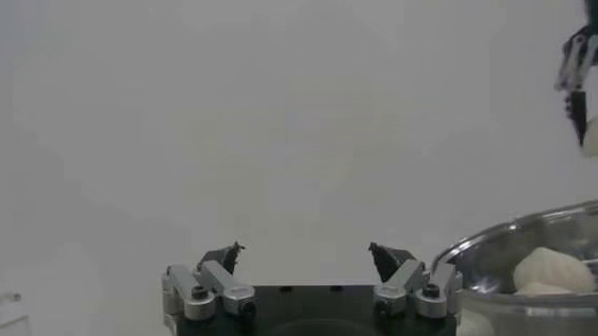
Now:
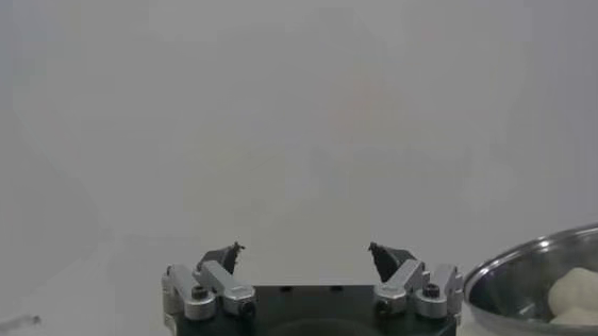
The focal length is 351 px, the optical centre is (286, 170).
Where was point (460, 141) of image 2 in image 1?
[439, 128]
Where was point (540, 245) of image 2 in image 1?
[508, 227]
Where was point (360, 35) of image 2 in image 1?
[345, 20]
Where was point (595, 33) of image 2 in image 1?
[572, 25]
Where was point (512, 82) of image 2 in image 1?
[492, 71]
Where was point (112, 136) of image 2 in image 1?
[94, 115]
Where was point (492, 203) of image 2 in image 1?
[468, 188]
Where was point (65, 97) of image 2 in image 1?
[46, 74]
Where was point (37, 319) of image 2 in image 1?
[18, 297]
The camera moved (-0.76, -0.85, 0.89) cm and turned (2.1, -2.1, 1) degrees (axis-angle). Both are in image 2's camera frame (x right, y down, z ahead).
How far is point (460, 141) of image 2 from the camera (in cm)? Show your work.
Match in image 1: (439, 128)
Lens distortion: small
With the camera's turn undone = (439, 128) rotated by (-2.1, 2.1, -1) degrees = (453, 138)
Shift in x = 453 - 460 = -7 px, too small to triangulate
Depth by eye ≈ 63.8 cm
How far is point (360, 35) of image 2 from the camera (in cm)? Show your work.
Match in image 1: (345, 20)
Lens distortion: small
With the camera's turn undone = (345, 20) rotated by (-2.1, 2.1, -1) degrees = (355, 33)
Shift in x = 355 - 360 = -5 px, too small to triangulate
Depth by eye ≈ 64.4 cm
